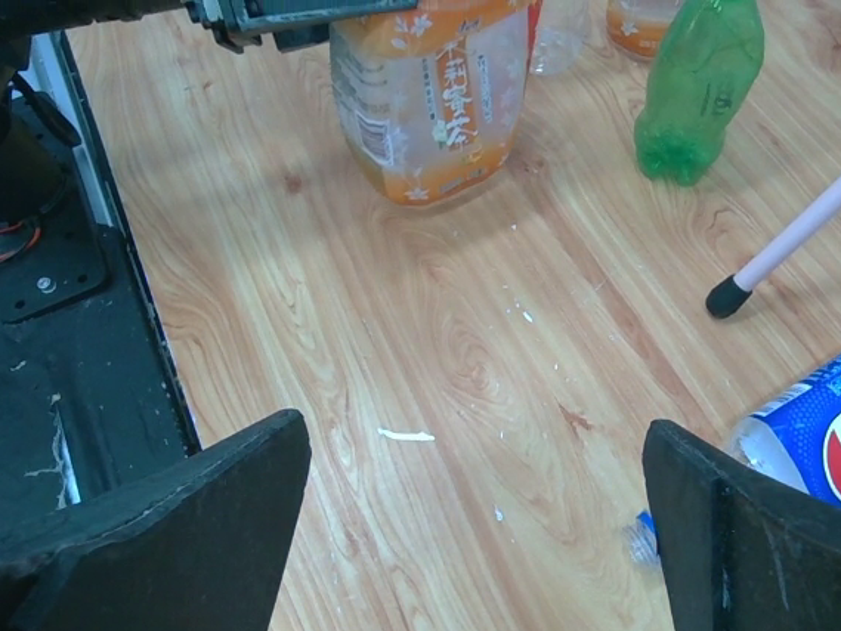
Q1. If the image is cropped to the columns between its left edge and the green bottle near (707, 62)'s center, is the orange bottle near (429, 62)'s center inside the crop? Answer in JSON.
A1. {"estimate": "yes"}

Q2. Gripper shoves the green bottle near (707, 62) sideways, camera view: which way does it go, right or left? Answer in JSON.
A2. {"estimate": "right"}

